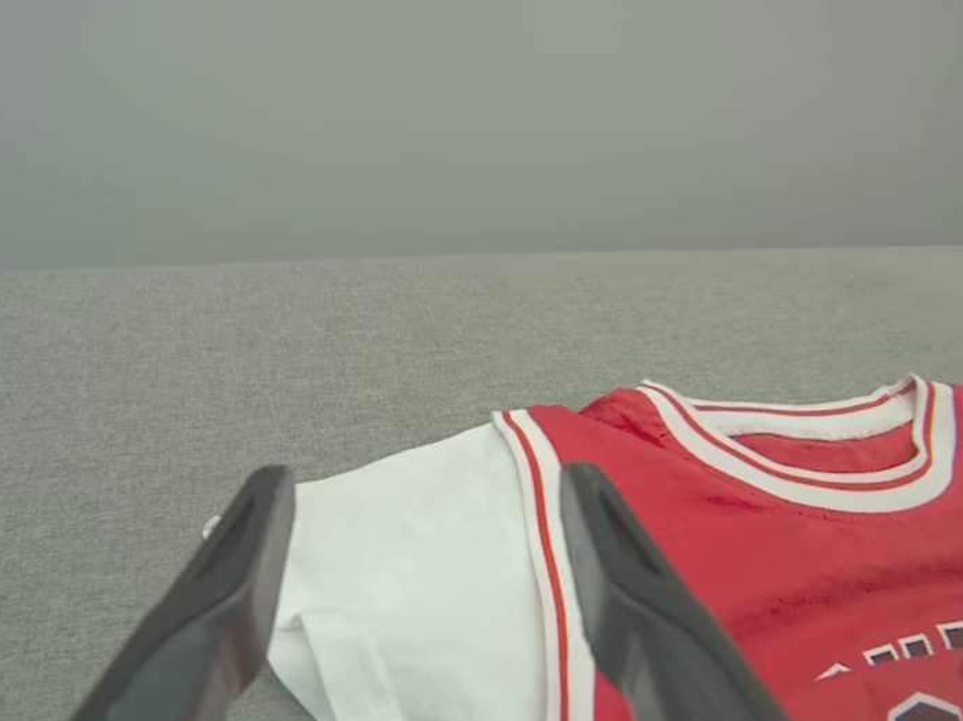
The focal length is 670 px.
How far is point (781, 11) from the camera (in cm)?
53.4
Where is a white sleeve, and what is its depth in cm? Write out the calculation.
Location: (404, 656)
Endpoints: (276, 672), (537, 604)
Size in pixels = sqrt((537 - 276)**2 + (672 - 604)**2) = 270 px
Real size ~ 8.8 cm
Depth = focal length * real size / size in pixels = 670 * 8.8 / 270 = 21.8 cm
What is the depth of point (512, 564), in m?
0.238
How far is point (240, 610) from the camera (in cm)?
7.9
